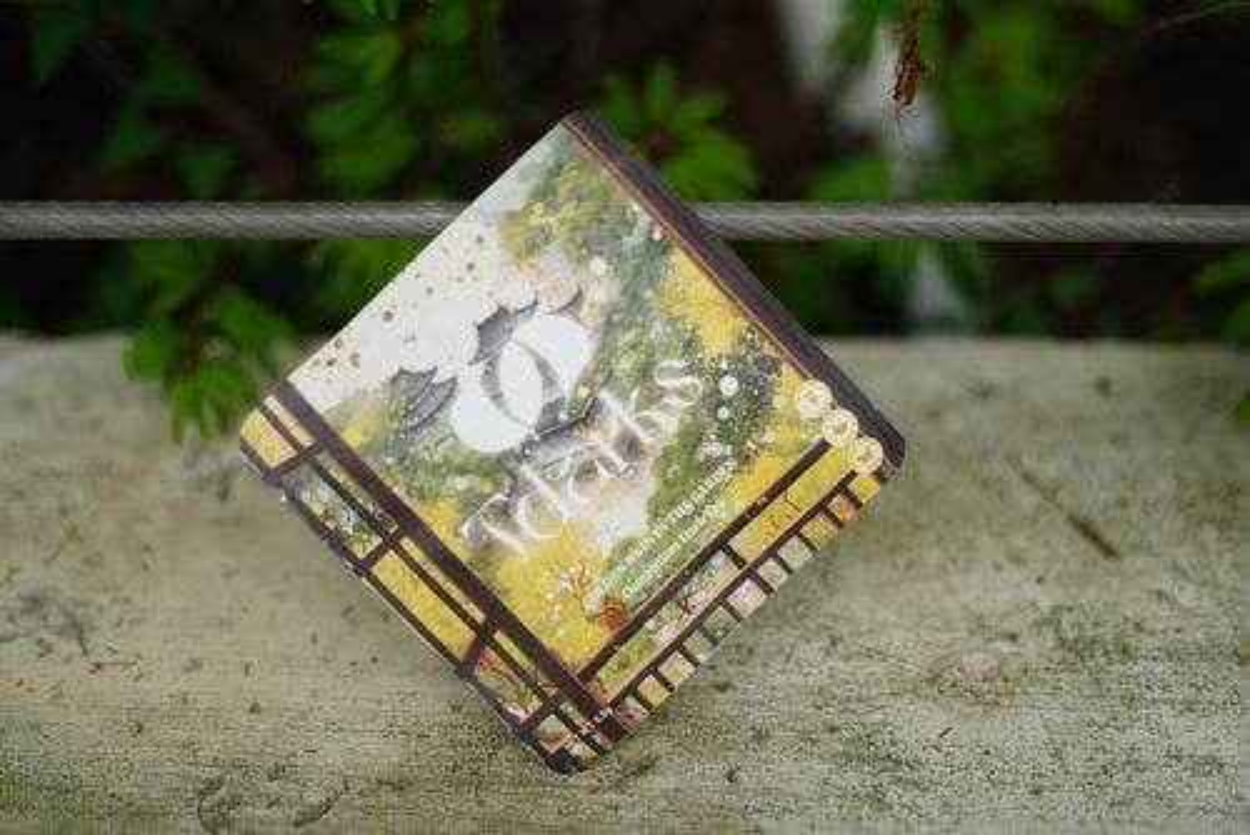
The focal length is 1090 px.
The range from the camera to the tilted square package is 21.6 centimetres.
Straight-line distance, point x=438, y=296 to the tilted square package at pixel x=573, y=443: 3.9 centimetres.
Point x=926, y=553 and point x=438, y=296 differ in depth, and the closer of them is point x=438, y=296.
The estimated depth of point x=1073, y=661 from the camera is 24.5 centimetres.
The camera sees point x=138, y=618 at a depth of 25.8 centimetres.
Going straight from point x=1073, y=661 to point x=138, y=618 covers 21.6 centimetres.
